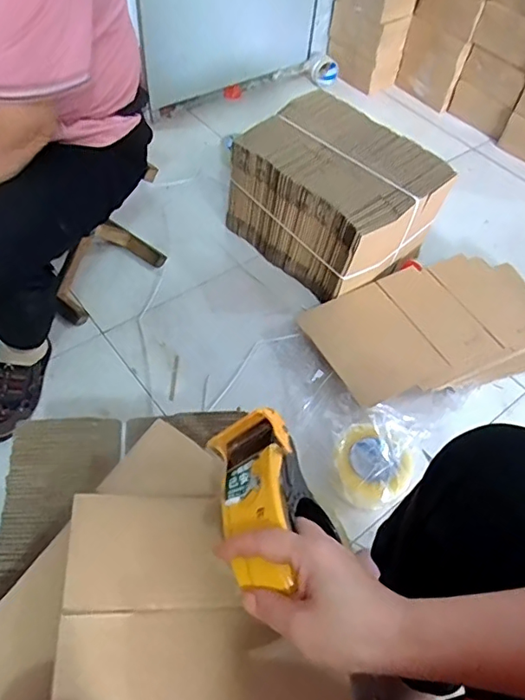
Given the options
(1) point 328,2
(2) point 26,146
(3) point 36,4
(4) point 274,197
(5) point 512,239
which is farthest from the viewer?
(1) point 328,2

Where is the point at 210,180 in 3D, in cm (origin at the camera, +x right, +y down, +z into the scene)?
(-13.3, -43.7, 137.4)

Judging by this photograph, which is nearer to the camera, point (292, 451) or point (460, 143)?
point (292, 451)

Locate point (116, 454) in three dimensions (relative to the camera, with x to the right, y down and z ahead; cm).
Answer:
(-18.2, 13.0, 66.5)

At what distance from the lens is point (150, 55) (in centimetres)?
137.4

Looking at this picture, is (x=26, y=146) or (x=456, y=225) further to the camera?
(x=456, y=225)

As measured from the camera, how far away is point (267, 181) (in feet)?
3.497

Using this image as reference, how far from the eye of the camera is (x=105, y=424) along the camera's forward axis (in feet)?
2.245

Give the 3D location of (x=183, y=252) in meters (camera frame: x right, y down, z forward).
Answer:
(-0.179, -0.220, 1.203)

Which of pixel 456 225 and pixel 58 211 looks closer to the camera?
pixel 58 211

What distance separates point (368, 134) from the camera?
111.5 cm

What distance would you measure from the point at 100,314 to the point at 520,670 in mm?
933

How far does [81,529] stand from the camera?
45.7 centimetres

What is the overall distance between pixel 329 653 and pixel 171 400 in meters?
0.685

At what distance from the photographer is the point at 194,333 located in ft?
3.536

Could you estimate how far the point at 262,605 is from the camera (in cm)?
38.2

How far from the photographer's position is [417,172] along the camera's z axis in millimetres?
1034

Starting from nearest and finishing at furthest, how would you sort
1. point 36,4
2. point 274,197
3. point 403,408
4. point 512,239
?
point 36,4 < point 403,408 < point 274,197 < point 512,239

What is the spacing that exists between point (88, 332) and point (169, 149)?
0.639 metres

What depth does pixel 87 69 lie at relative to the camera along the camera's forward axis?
0.659 m

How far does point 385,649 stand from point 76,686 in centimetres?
22.7

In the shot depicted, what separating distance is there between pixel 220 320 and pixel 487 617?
85.4 centimetres

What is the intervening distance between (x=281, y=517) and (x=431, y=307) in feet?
2.526
